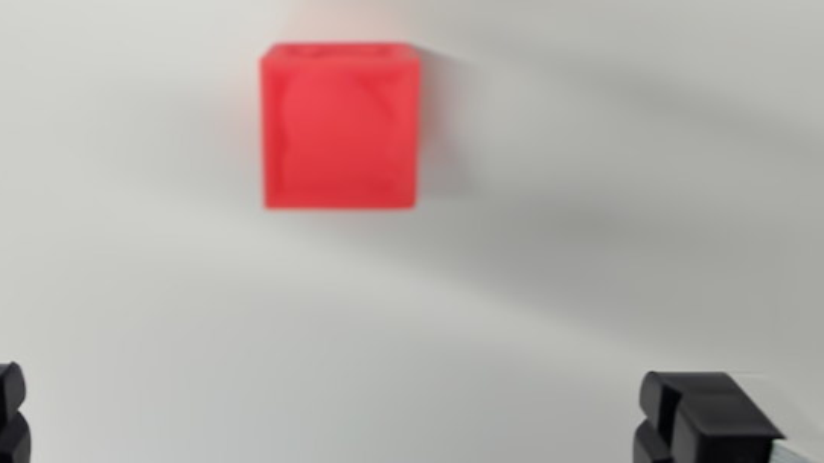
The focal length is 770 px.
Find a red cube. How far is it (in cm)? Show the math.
Pixel: (338, 99)
Edge pixels: (264, 126), (416, 126)
Apparent size = 416 − 264 = 152 px
Physical size ≈ 5.2 cm
Distance from the camera = focal length × physical size ÷ apparent size = 770 × 5.2 ÷ 152 = 26.3 cm
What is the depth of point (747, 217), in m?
0.329
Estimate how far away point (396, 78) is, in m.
0.260
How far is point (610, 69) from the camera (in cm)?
31.0
